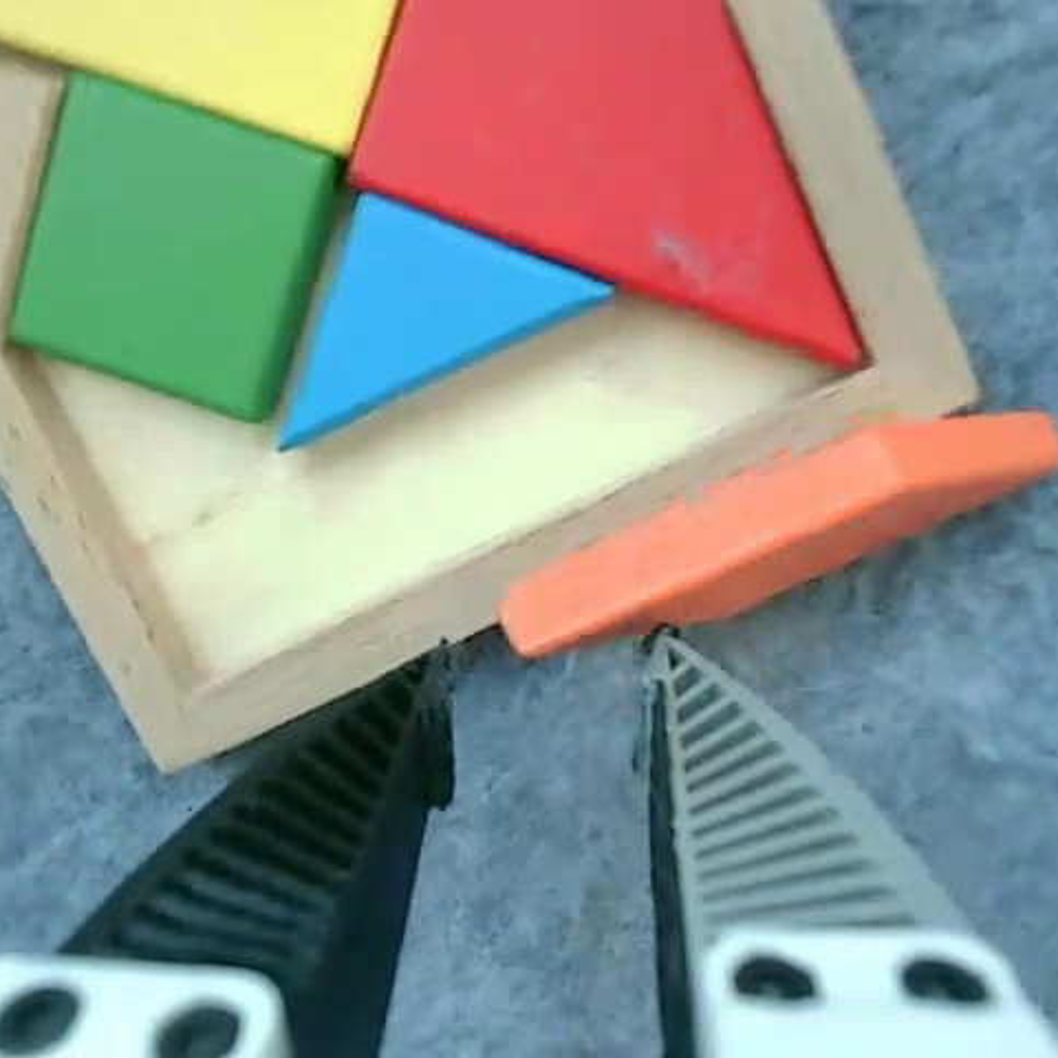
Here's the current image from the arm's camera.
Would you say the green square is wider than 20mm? Yes
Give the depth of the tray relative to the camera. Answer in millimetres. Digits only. 140
